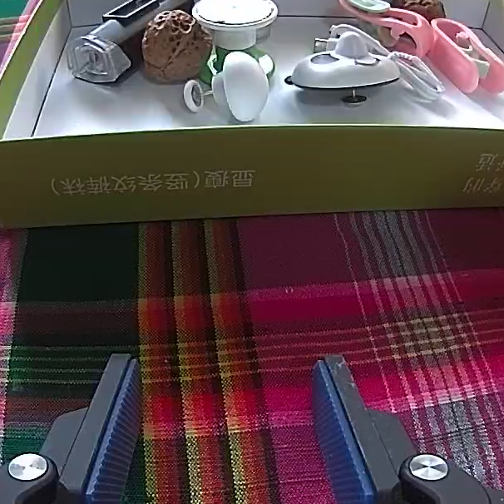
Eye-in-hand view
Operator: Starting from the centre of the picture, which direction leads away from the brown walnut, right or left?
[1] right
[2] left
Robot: 1
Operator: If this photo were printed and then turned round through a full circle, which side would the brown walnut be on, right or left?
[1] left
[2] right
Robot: 1
